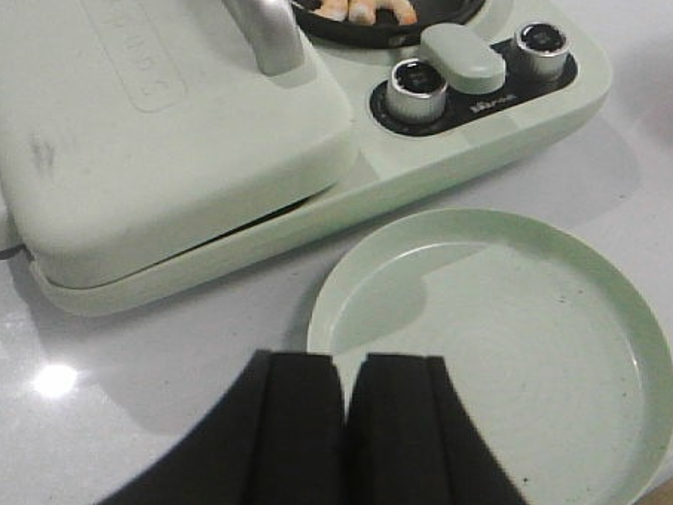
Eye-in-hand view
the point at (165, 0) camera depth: 387mm
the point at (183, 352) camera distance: 389mm
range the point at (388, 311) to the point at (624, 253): 152mm
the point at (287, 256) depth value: 426mm
